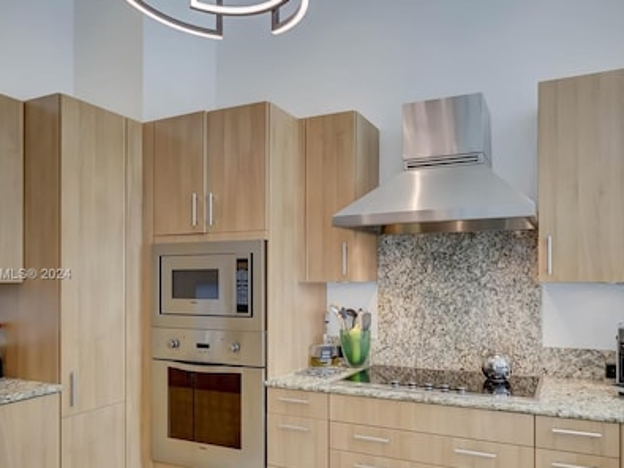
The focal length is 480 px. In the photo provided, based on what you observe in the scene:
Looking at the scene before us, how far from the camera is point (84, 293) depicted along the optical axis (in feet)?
8.44

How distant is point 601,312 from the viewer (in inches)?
87.1

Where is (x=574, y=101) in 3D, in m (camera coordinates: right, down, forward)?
(1.15, -0.58, 2.04)

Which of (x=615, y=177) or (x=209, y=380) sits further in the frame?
(x=209, y=380)

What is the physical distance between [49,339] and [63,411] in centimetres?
36

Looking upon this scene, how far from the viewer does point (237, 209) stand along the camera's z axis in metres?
2.59

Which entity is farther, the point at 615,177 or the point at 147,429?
the point at 147,429

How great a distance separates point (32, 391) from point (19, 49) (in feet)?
6.43

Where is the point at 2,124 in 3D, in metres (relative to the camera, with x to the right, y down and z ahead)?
(-1.45, -0.51, 2.58)

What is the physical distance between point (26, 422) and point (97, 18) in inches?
94.3

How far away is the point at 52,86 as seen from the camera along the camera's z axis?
3255mm

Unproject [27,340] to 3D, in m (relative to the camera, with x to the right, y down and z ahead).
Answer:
(-1.39, 0.54, 2.56)

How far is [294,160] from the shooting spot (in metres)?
2.74

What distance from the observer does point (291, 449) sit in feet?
7.57

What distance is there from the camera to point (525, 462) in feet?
5.75

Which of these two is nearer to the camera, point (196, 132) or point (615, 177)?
point (615, 177)

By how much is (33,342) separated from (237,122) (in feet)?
4.86

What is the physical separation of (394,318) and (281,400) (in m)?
0.80

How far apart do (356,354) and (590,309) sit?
1.25 meters

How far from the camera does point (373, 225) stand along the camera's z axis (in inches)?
88.3

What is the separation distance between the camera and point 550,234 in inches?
80.8
